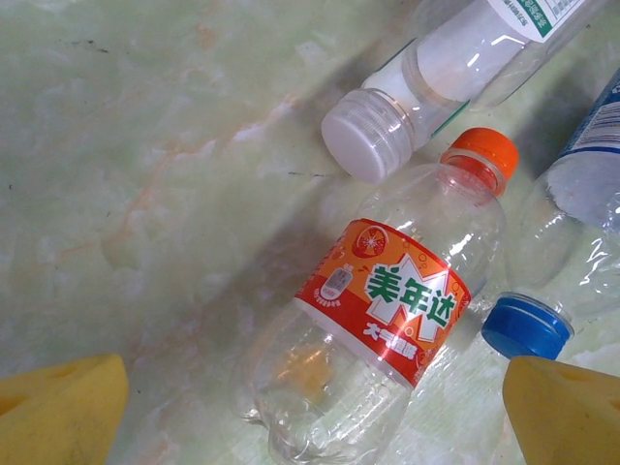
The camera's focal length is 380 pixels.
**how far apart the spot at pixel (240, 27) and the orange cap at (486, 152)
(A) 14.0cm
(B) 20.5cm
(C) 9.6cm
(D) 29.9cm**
(A)

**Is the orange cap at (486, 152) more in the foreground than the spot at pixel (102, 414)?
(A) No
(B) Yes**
(A)

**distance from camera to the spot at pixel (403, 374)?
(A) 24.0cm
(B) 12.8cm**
(B)

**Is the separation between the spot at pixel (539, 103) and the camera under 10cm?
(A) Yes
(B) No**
(B)

